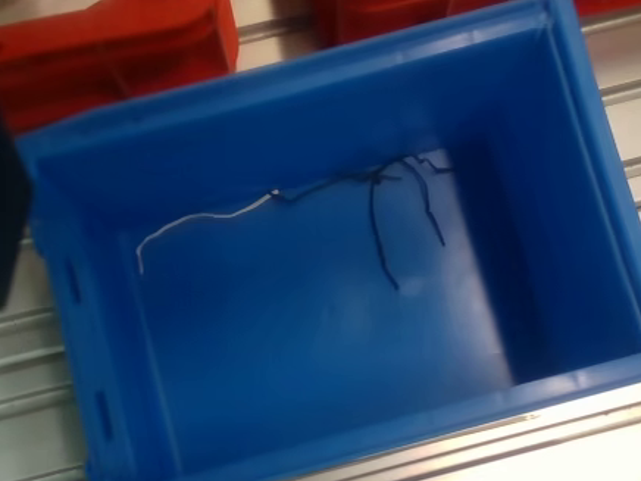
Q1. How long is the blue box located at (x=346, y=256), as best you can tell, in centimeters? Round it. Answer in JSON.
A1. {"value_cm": 23}

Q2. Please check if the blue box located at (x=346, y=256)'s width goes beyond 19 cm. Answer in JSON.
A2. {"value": false}

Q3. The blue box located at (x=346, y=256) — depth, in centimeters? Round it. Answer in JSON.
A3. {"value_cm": 45}

